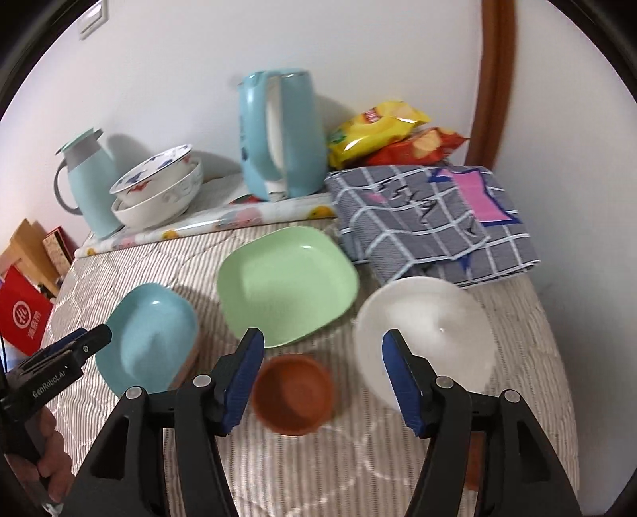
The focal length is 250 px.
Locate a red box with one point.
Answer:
(24, 318)

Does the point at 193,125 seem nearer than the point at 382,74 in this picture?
No

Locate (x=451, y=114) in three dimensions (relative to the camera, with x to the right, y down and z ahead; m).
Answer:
(0.278, -0.339, 0.399)

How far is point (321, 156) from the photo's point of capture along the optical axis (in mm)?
349

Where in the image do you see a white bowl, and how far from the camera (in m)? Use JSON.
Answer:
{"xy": [426, 338], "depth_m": 0.208}

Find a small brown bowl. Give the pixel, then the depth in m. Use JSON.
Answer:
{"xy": [293, 392], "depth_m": 0.200}

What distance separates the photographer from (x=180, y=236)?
34.1cm

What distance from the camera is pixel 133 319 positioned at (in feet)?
0.79

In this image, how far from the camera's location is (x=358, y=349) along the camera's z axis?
171 millimetres

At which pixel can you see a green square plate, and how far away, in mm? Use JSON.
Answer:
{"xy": [287, 282], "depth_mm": 285}

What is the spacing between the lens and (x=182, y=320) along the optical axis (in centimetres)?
23.9

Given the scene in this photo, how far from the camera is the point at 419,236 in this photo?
10.18 inches

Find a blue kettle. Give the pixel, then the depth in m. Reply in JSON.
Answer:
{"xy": [279, 135], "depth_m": 0.289}

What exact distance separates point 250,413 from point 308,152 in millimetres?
335

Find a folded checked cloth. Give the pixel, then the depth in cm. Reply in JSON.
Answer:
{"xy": [430, 222], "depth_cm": 27.9}

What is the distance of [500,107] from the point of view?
322 mm

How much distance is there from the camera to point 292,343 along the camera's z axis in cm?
23.7

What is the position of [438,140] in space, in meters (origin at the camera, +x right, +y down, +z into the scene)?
(0.165, -0.187, 0.288)

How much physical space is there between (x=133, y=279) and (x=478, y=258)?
1.648 feet

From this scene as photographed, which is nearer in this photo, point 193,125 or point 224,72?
point 224,72

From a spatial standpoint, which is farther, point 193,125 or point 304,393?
point 193,125

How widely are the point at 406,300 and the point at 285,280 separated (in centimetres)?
14.3

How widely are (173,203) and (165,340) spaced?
219mm
